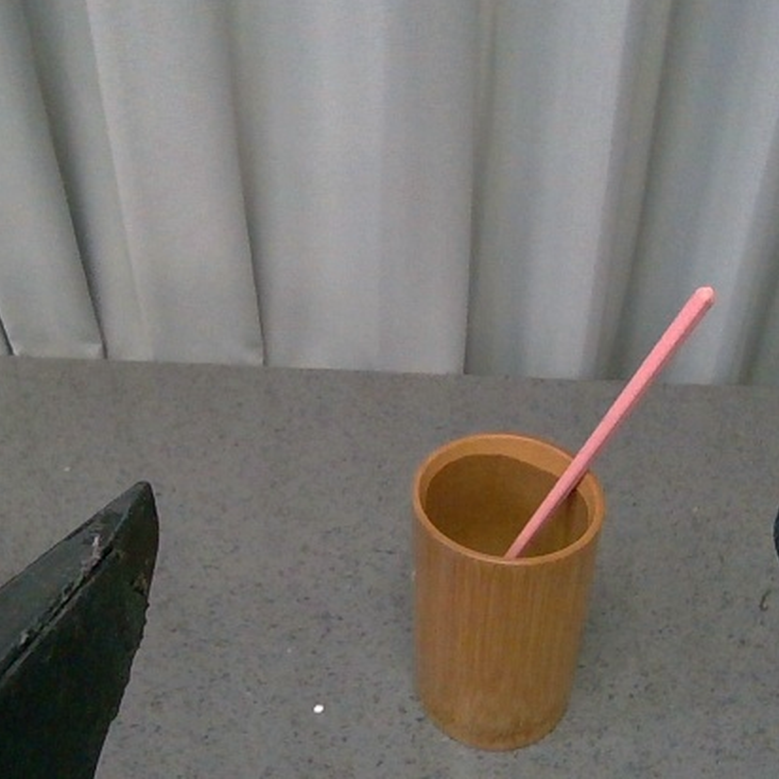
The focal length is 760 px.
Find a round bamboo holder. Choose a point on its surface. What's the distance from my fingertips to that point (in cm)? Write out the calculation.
Where the fingertips would meet: at (449, 503), depth ~ 10.0 cm
Round bamboo holder: at (505, 630), depth ~ 31.3 cm
Ahead = object depth - fingertip depth = 31.3 - 10.0 = 21.3 cm
Right of the fingertips ~ 4.0 cm
Down from the fingertips ~ 10.1 cm
Straight-line distance = sqrt(ahead**2 + right**2 + down**2) = sqrt(21.3**2 + 4.0**2 + 10.1**2) = 23.9 cm
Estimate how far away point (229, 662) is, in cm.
39.9
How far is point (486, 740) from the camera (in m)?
0.354
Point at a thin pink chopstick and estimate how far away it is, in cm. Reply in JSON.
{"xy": [619, 411], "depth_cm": 31.1}
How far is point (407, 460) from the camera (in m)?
0.542
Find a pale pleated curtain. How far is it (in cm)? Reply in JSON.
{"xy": [350, 99], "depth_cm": 53.3}
